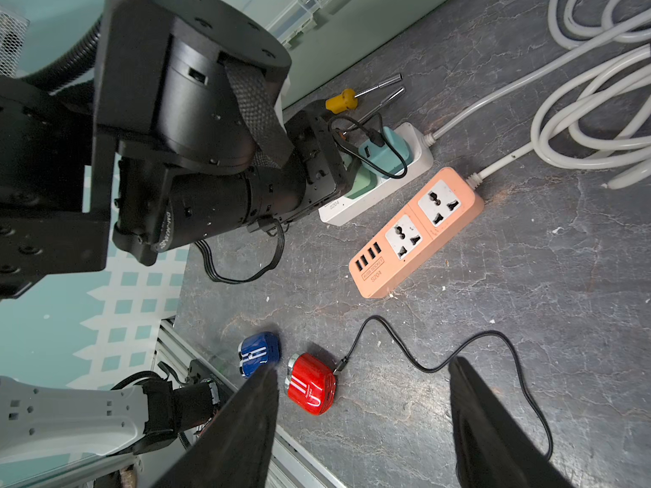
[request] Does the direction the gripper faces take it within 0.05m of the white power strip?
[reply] No.
